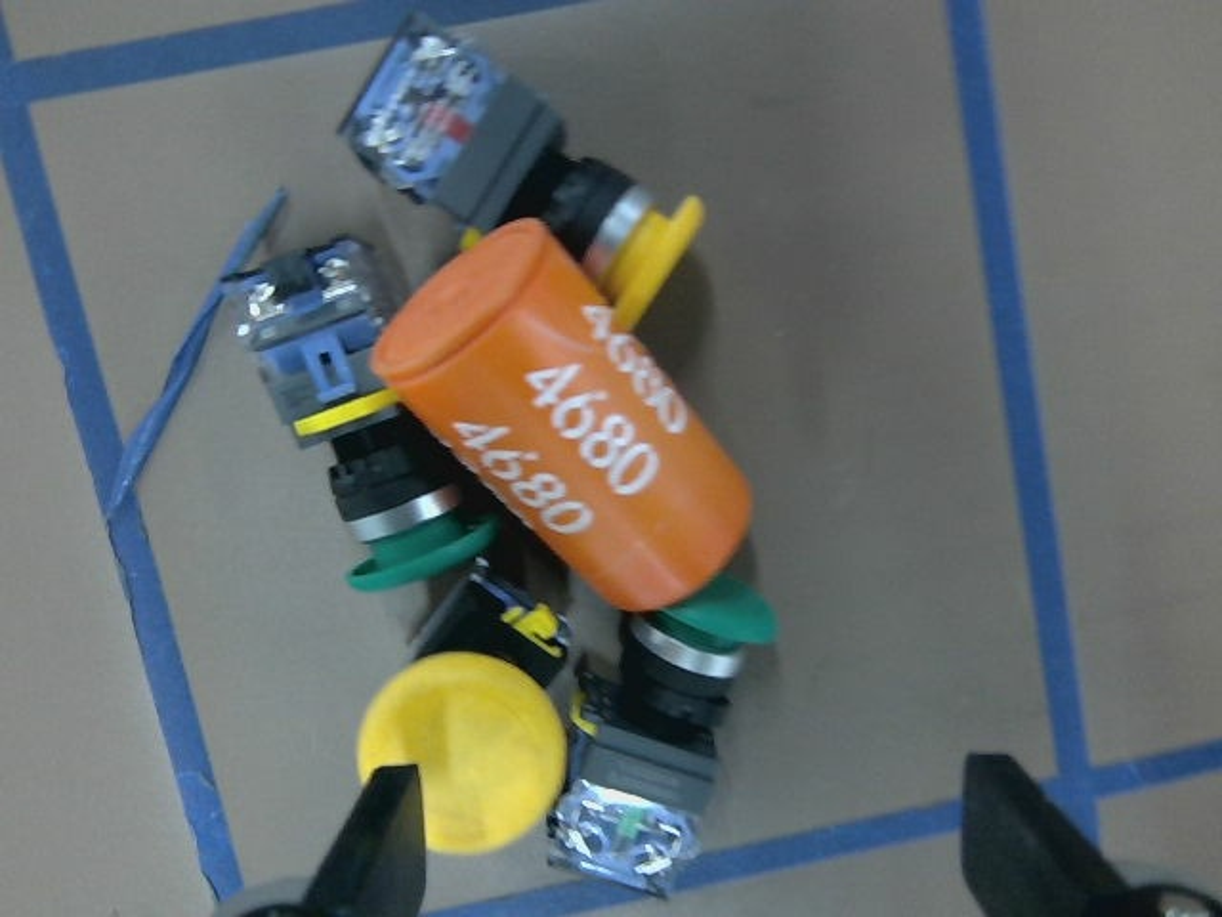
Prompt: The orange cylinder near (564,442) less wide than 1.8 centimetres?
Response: no

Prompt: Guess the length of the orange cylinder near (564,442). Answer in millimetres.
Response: Maybe 89 millimetres.

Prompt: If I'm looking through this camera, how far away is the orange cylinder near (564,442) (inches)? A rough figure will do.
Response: Roughly 7 inches.

